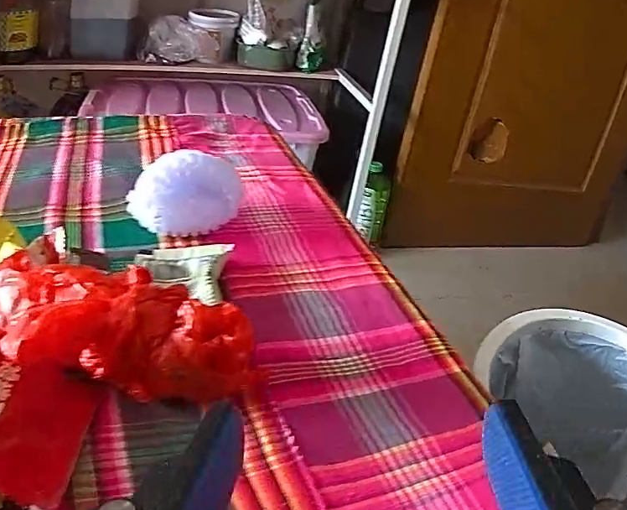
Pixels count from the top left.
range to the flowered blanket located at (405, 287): no flowered blanket visible
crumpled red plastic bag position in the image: (134, 322)
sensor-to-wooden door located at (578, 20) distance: 1.09 m
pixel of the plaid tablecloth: (369, 372)
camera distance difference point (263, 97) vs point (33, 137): 0.79 m
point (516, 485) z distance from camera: 0.09 m
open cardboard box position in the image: not in view
